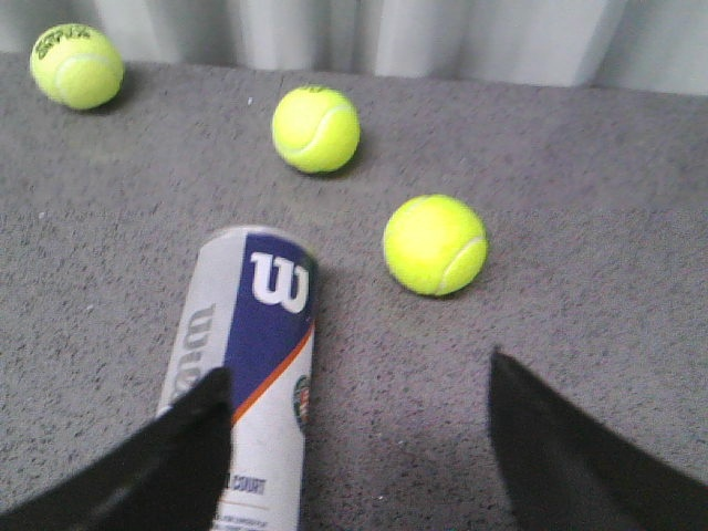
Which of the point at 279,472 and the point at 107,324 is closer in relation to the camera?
the point at 279,472

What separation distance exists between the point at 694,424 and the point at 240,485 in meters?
0.275

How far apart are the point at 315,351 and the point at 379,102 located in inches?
10.00

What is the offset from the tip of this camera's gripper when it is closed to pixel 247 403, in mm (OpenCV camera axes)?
(-51, 38, 136)

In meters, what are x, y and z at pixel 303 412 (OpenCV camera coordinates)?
(-0.024, 0.081, 0.276)

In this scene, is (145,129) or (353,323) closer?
(353,323)

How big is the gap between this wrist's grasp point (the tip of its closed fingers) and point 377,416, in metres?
0.218

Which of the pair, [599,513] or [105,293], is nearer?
[599,513]

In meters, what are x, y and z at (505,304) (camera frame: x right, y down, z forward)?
(0.106, 0.036, 0.375)

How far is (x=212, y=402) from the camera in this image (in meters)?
0.099

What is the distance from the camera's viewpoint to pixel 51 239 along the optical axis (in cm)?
38.5

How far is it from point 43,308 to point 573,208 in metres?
0.388

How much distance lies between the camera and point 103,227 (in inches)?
15.50

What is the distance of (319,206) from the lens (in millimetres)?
418

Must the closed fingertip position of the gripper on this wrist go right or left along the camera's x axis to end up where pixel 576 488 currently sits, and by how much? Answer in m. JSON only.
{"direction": "right", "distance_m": 0.028}

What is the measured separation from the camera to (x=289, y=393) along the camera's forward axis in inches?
10.56

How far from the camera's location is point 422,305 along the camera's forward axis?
0.371m

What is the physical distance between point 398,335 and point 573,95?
1.044 ft

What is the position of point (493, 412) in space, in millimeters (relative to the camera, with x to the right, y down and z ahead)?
(29, 33, 112)

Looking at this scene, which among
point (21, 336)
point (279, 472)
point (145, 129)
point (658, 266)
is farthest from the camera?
point (145, 129)

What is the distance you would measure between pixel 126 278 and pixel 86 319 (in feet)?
0.119

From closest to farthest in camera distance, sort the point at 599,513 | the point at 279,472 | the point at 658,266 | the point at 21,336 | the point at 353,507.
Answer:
the point at 599,513
the point at 279,472
the point at 353,507
the point at 21,336
the point at 658,266

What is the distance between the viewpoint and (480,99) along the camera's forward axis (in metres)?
0.510

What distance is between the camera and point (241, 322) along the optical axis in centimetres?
27.3

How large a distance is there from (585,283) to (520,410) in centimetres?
32.6

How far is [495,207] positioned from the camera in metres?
0.428

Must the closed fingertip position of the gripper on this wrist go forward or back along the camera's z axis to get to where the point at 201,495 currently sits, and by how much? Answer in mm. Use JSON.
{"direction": "back", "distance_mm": 23}
